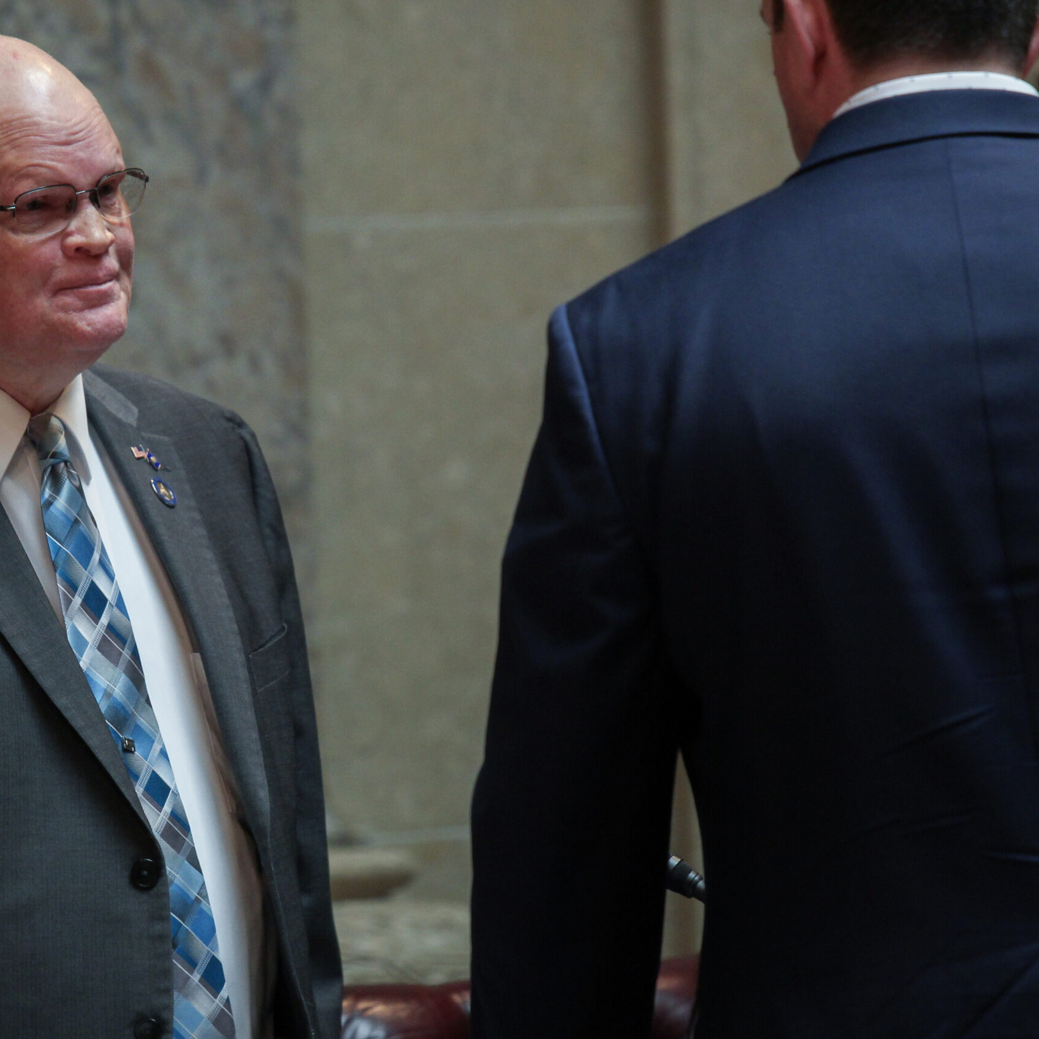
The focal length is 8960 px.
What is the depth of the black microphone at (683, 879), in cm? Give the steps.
Edges: (670, 856), (705, 901)
Physical size parallel to the image plane ~ 4.3 cm
Size in the image = sqrt((705 - 670)**2 + (901 - 856)**2) = 57 px
Depth = focal length * physical size / size in the image = 8960 * 4.3 / 57 = 675.9 cm
